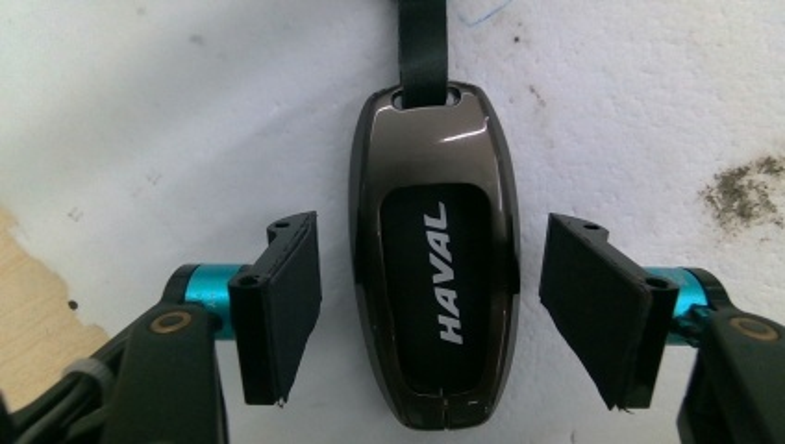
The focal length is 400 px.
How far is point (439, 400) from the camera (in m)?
0.104
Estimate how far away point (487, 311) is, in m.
0.101
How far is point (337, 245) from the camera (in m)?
0.115
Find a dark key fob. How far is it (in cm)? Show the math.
Pixel: (432, 198)
Edges: (355, 259), (518, 254)
Size in the image = sqrt((518 - 355)^2 + (259 - 254)^2) = 163 px
Physical size ≈ 4.0 cm
Depth = focal length * physical size / size in the image = 400 * 4.0 / 163 = 9.8 cm
